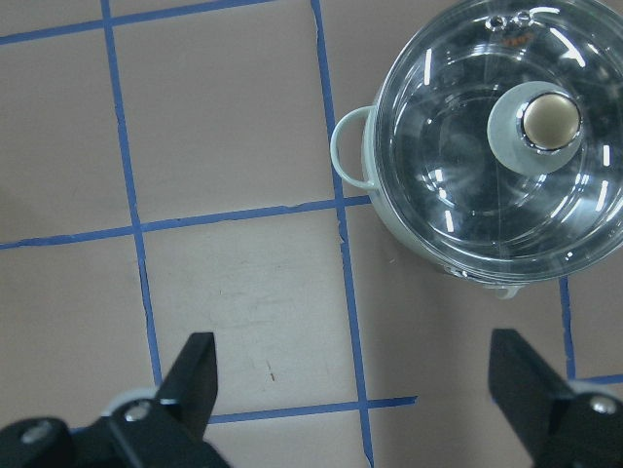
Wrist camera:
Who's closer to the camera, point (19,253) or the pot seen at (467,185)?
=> pot seen at (467,185)
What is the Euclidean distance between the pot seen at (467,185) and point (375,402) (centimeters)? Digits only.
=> 26.6
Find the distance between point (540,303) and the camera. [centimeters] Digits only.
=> 50.9
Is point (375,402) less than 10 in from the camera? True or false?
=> false
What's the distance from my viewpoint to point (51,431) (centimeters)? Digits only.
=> 9.3
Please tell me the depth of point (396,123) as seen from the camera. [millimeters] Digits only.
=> 393
